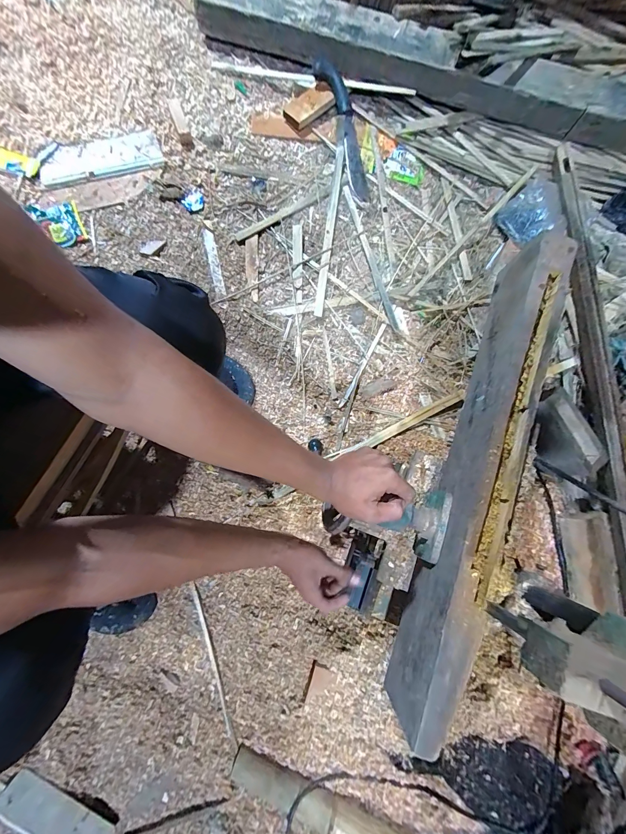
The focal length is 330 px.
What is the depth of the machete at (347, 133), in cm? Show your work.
Endpoints: (323, 60), (369, 203)
Real size: about 39.1 cm
Size in the image = sqrt((369 - 323)^2 + (203 - 60)^2) = 150 px
Depth = focal length * real size / size in the image = 330 * 39.1 / 150 = 86.0 cm
